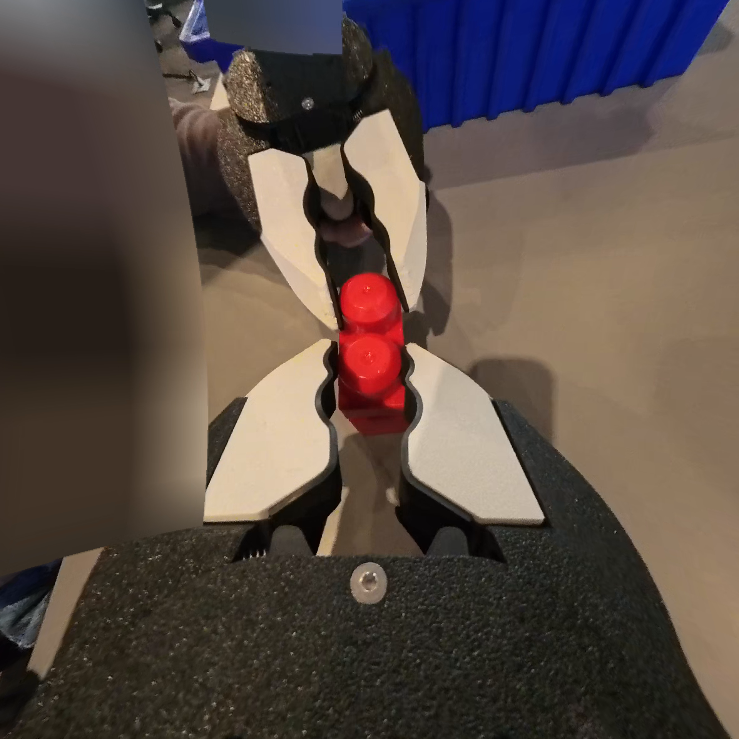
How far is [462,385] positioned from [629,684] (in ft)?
0.226

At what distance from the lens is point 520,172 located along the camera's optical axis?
0.839 feet

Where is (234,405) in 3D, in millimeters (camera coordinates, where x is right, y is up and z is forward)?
(-40, -10, 91)

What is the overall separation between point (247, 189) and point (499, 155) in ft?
0.762

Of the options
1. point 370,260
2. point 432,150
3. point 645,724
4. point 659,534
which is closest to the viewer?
point 645,724

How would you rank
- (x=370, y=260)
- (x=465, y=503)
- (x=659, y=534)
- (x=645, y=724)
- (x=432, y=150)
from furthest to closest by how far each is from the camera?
(x=432, y=150) > (x=370, y=260) > (x=659, y=534) > (x=465, y=503) > (x=645, y=724)

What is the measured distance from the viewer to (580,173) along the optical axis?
244 mm

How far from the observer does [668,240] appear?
20.7 cm

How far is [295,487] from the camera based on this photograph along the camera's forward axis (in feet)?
0.220

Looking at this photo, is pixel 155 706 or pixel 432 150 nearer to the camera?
pixel 155 706

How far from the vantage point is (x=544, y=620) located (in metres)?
0.044

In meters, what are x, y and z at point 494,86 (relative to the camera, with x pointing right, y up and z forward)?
(0.106, 0.239, 0.262)

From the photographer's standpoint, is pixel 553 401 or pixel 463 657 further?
pixel 553 401

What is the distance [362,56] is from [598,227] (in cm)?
18.9

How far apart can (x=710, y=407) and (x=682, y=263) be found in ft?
0.318

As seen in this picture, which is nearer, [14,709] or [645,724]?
[645,724]

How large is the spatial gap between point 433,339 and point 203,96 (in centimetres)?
282.9

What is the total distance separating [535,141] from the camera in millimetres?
267

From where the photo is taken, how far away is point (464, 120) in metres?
0.294

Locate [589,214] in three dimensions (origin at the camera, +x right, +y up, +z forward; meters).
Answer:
(0.161, 0.114, 0.227)

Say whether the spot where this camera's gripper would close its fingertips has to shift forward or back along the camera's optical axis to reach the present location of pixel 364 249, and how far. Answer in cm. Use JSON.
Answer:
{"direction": "forward", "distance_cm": 11.1}

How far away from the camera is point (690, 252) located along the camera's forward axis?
201 mm

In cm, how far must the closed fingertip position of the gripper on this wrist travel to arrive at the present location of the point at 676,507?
16.9

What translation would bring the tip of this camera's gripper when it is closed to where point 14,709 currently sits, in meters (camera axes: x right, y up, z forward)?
(-0.188, -0.191, 0.022)

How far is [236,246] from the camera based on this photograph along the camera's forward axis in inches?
11.05

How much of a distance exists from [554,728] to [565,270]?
0.237 metres

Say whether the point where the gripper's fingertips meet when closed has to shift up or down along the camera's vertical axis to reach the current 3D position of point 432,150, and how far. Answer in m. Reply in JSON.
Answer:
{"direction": "up", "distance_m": 0.192}
